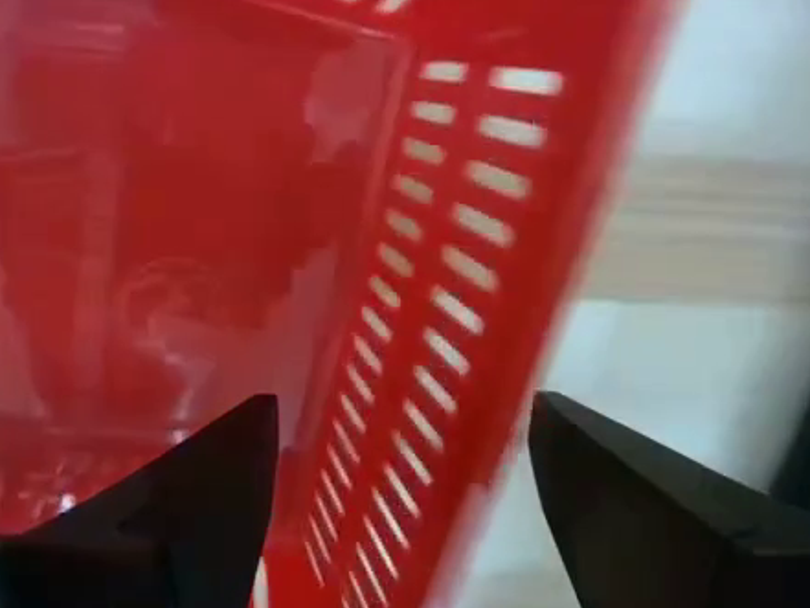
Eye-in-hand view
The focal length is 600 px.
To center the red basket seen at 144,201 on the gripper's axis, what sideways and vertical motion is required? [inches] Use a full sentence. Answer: The sideways and vertical offset from the gripper's axis to the red basket seen at 144,201 is 2.3 inches left and 1.2 inches up.
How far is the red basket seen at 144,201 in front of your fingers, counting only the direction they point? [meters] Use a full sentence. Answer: Moving straight along its axis, the tool tip reaches the level of the red basket seen at 144,201 after 0.049 meters.
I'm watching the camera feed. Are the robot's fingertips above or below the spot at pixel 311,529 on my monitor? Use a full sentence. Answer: The robot's fingertips appear above the spot at pixel 311,529 in the photo.
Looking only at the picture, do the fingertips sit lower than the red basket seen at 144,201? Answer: Yes.
